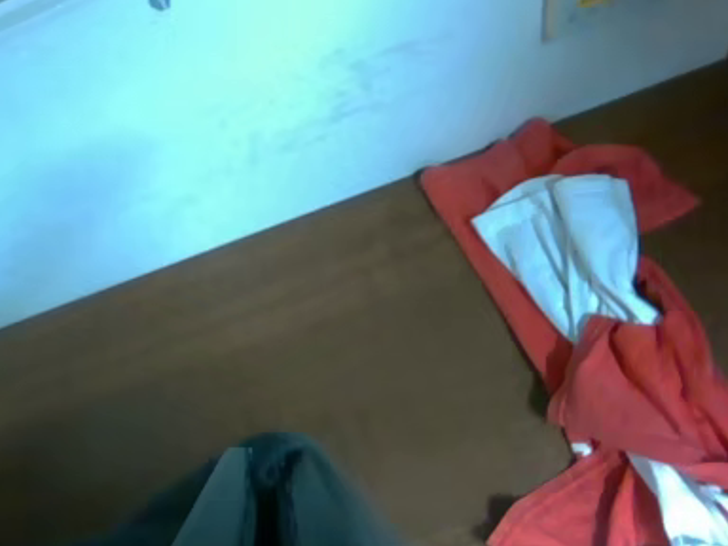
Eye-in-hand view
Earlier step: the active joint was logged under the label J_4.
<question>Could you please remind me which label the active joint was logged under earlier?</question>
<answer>J_4</answer>
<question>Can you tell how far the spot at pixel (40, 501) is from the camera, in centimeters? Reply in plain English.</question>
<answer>Roughly 63.0 cm from the viewpoint.</answer>
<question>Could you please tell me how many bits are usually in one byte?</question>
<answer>Eight</answer>
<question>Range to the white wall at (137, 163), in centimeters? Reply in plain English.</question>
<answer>Roughly 62.4 cm from the viewpoint.</answer>
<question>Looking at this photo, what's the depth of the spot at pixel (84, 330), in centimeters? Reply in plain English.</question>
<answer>Around 73.9 cm.</answer>
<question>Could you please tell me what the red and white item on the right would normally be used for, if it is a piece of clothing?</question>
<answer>Being worn</answer>
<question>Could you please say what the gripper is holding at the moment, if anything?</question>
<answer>Nothing visible</answer>
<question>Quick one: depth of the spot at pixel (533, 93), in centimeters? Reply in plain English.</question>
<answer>73.5 cm, roughly.</answer>
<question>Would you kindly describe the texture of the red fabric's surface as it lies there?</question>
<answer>Creased and rumpled</answer>
